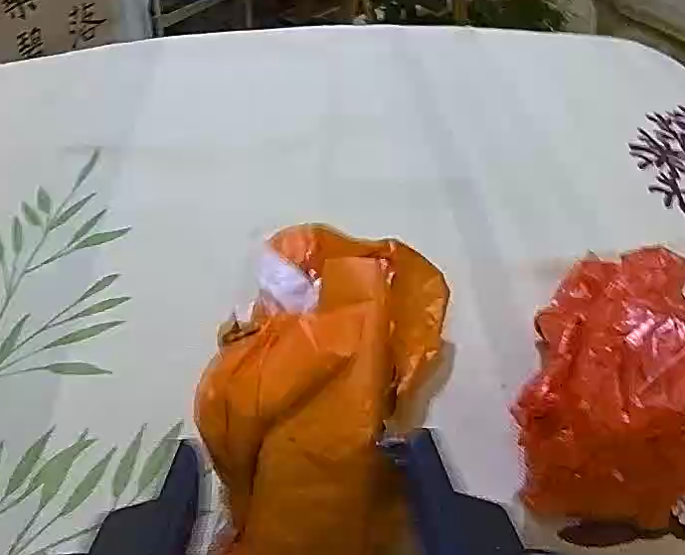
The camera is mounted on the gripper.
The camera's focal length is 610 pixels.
Prompt: Of the two, the spot at pixel 568,207 and the spot at pixel 523,379, which one is farther back?
Response: spot at pixel 568,207

Prompt: I'd like to know the distance between the spot at pixel 568,207 and the spot at pixel 107,155. (Unit: centimetres) Number only.
Response: 18.1

Prompt: Tell which is farther away: the spot at pixel 552,178 or the spot at pixel 134,22.
Response: spot at pixel 134,22

Prompt: Distance of the spot at pixel 107,155 from the lens in centimetres? Number only.
Response: 23.2

Prompt: How far is the spot at pixel 523,379 away from the spot at pixel 638,196 in centimetres? Number only.
Response: 10.9

Prompt: Say the depth of the spot at pixel 638,196. (Unit: centimetres) Number only.
Response: 22.2

Prompt: Find the distance between the spot at pixel 552,178 and the spot at pixel 186,135. (Unit: centimetres) Number only.
Response: 14.8

